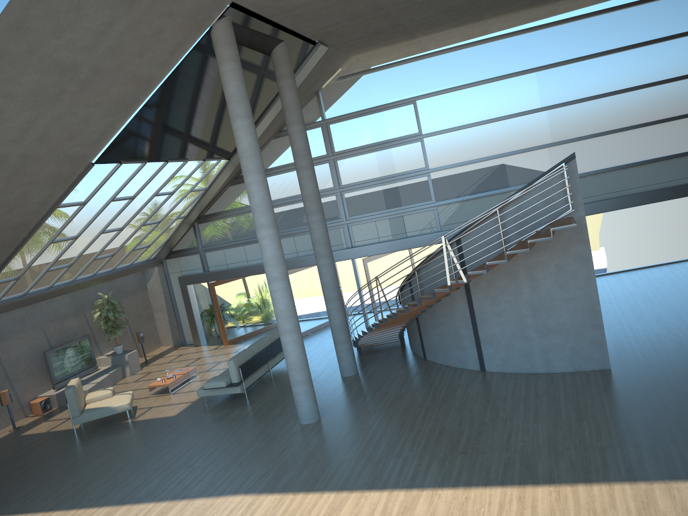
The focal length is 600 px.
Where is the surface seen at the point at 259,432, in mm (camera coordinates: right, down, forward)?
(-1490, 3056, 10445)

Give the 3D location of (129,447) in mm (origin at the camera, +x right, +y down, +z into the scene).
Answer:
(-3983, 3521, 11054)

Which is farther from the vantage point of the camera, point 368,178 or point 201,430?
point 368,178

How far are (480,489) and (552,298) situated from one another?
4.05 meters

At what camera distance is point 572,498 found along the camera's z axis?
21.5 feet

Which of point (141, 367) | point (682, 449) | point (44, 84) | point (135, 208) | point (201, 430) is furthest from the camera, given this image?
point (141, 367)

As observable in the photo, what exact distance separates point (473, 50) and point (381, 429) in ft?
32.3

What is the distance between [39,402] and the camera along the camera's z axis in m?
14.7

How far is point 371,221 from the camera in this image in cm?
1595

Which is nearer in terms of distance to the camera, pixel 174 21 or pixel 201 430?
pixel 174 21

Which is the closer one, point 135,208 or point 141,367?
point 135,208

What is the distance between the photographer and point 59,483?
10061 millimetres

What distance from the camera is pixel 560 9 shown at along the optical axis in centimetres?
1492

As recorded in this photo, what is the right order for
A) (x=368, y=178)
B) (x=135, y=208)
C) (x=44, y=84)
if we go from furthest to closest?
1. (x=368, y=178)
2. (x=135, y=208)
3. (x=44, y=84)

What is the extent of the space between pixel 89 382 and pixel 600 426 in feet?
41.2

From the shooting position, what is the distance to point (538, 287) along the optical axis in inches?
398

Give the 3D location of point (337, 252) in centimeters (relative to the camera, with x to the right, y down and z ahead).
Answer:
(-17, -14, 1611)

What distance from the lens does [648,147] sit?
47.5ft

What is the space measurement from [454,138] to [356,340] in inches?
233

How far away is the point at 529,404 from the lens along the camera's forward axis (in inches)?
363

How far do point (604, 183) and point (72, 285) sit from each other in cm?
1361

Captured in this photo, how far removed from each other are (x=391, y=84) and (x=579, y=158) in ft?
16.5

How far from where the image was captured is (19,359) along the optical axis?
14814mm
